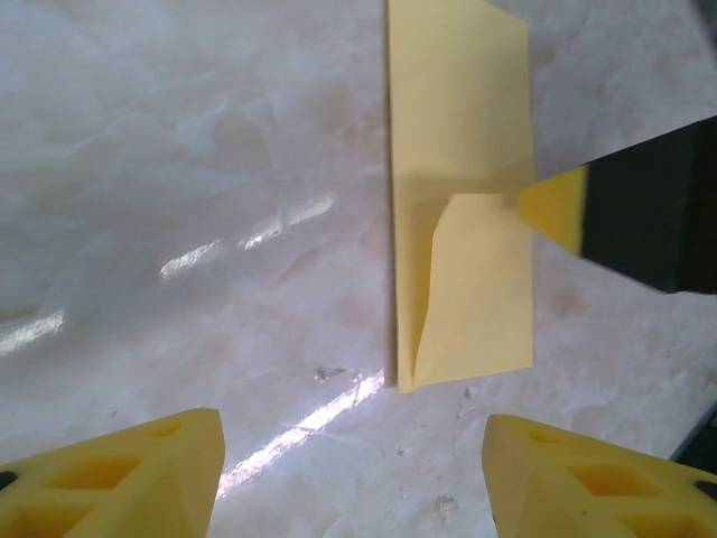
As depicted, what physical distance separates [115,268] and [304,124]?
0.090 meters

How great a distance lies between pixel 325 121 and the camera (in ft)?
0.602

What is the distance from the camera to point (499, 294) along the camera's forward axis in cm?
23.1

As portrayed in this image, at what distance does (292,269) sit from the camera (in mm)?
177

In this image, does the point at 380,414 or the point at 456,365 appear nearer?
the point at 380,414

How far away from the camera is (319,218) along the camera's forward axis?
0.182 metres

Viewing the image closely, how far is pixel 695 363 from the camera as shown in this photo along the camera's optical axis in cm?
32.9

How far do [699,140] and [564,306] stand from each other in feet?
0.424

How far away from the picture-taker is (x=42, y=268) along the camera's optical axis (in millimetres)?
137

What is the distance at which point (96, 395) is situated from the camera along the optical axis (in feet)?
0.474

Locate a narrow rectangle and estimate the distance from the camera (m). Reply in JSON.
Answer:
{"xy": [457, 135], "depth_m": 0.218}

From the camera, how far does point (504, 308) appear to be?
0.233 meters

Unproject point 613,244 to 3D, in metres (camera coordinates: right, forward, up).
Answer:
(0.094, 0.157, 0.010)

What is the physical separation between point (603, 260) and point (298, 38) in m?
0.146

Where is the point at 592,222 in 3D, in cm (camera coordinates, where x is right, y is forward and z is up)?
(8.8, 16.0, 1.8)

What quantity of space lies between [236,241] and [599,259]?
0.441 ft

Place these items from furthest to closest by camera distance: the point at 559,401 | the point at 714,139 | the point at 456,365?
the point at 559,401 > the point at 456,365 > the point at 714,139

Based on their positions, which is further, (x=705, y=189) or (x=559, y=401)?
(x=559, y=401)
